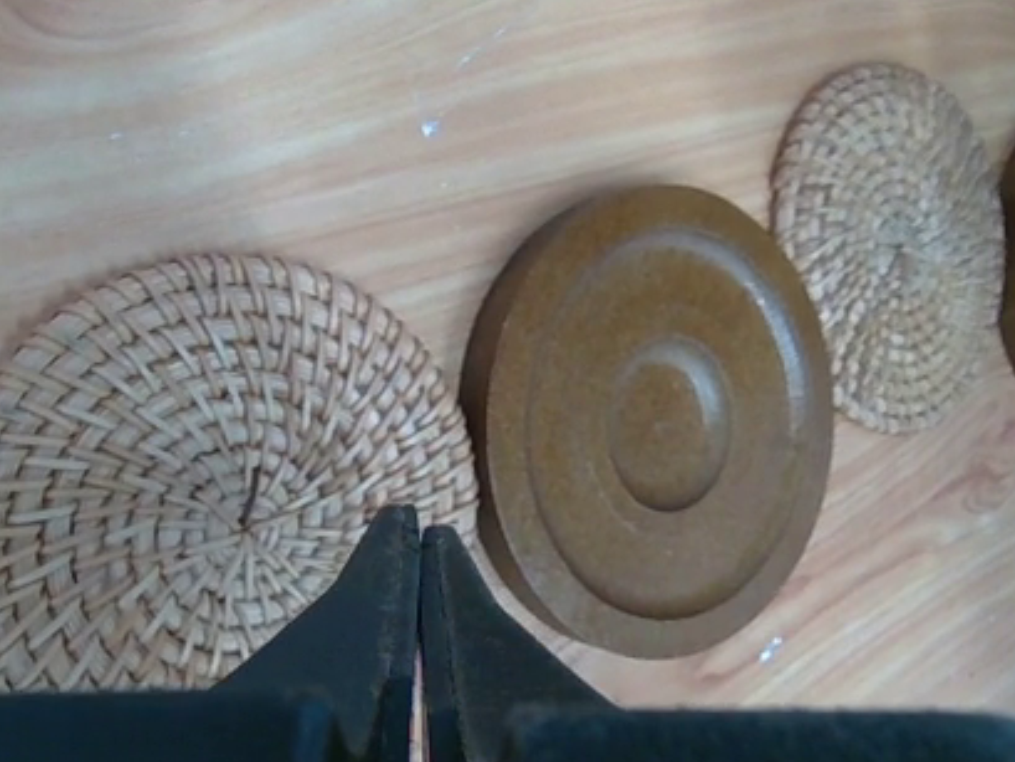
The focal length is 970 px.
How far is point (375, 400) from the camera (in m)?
0.19
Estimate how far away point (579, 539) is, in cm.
21.2
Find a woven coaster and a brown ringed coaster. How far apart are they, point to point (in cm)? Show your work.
Woven coaster: pixel (184, 455), depth ~ 17.0 cm
Brown ringed coaster: pixel (646, 385), depth ~ 22.4 cm
Difference across the image ~ 9.4 cm
Depth difference = 22.4 - 17.0 = 5.4 cm
Total distance = sqrt(difference across the image**2 + depth difference**2) = sqrt(9.4**2 + 5.4**2) = 10.8 cm
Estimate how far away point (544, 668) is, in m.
0.09
